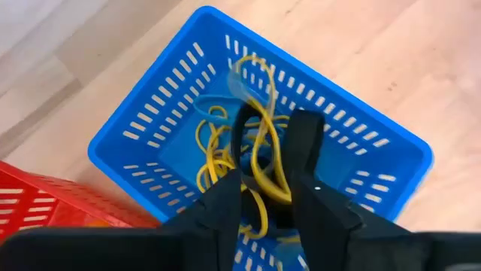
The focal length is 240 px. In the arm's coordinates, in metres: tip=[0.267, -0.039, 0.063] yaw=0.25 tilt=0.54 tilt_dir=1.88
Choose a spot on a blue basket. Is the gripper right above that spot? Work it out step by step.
Blue basket: at (150, 135)
Where the gripper would land: (262, 181)
Gap right in the picture ≈ -0.076 m
Gap up in the picture ≈ 0.032 m
Picture right, in the arm's axes = (cos(yaw), sin(yaw)) = (cos(0.25), sin(0.25)) = (0.969, 0.247)
Picture up, in the arm's axes = (-sin(yaw), cos(yaw)) = (-0.247, 0.969)
Move = gap right · picture right + gap up · picture up = -0.076 · (0.969, 0.247) + 0.032 · (-0.247, 0.969) = (-0.082, 0.012) m
Target = tip + move = (0.267, -0.039) + (-0.082, 0.012) = (0.185, -0.027) m
Length of the move = √((-0.082)² + 0.012²) = 0.083 m
Lined up (within 0.02 m)? 0.083 ≥ 0.02, so no
